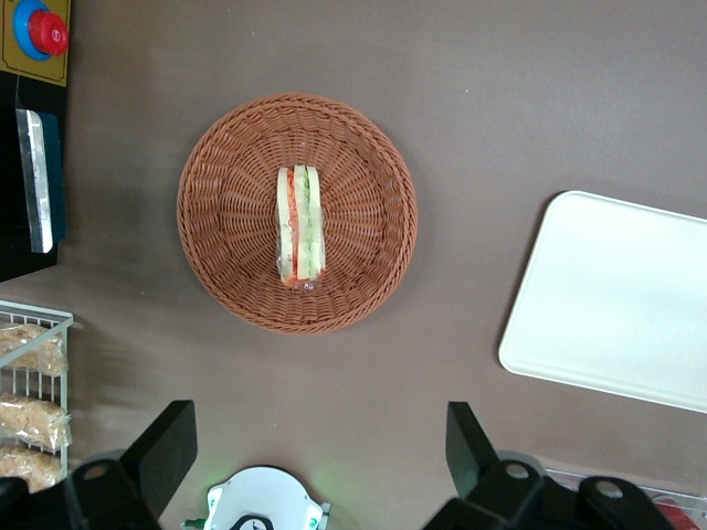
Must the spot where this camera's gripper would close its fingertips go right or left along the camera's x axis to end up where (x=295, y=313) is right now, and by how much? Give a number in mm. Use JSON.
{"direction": "left", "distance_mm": 69}

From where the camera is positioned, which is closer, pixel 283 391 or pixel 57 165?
pixel 57 165

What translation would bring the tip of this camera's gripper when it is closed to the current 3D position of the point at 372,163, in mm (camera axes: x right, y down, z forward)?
(32, -184, 363)

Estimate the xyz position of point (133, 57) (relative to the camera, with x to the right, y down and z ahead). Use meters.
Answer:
(-0.275, -0.262, 0.524)

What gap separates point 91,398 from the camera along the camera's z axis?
26.14 inches

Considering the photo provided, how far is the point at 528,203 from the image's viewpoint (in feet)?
1.821

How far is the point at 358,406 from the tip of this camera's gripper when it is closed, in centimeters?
51.2

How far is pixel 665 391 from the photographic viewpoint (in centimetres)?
62.3

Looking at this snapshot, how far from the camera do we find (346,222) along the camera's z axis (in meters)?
0.550

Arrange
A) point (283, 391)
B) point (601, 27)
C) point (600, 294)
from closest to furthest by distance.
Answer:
point (601, 27)
point (600, 294)
point (283, 391)

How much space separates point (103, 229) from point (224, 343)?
0.230 m

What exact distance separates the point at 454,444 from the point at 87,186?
1.996ft

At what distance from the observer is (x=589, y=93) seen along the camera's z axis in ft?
1.691

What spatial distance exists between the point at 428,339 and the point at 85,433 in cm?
56.6

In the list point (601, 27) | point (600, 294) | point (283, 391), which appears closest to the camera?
point (601, 27)

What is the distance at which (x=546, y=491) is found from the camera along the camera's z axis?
0.329 ft

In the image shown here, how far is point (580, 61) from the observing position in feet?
1.660

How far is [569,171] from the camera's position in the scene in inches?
21.34

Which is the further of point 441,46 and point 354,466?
point 354,466

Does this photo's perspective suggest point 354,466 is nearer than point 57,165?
No

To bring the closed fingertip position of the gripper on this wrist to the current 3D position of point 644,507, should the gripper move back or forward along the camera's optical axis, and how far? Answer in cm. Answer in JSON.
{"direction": "back", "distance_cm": 7.3}

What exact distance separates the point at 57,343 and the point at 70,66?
0.374 meters

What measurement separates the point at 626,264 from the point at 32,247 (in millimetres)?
753

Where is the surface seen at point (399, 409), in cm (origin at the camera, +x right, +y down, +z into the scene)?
(6.5, 21.0, 65.0)

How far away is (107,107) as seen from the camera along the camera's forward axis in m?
0.541

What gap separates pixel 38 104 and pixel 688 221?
0.808 metres

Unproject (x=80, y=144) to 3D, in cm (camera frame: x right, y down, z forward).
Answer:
(-36.0, -16.5, 55.5)
